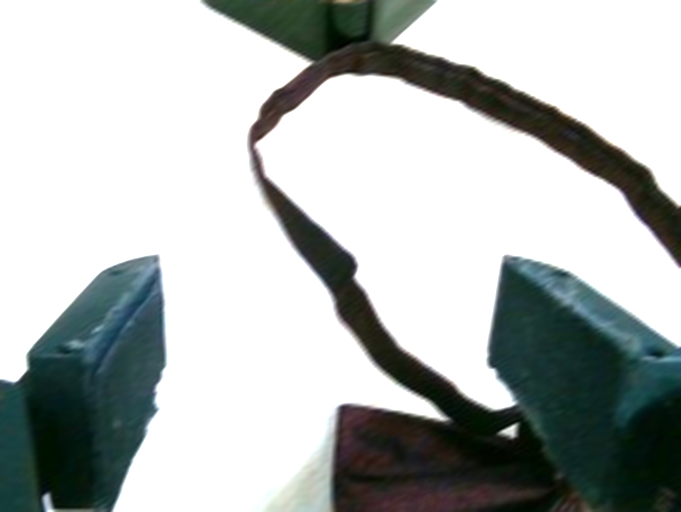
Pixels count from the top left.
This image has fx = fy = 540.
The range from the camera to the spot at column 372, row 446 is 0.139 metres.
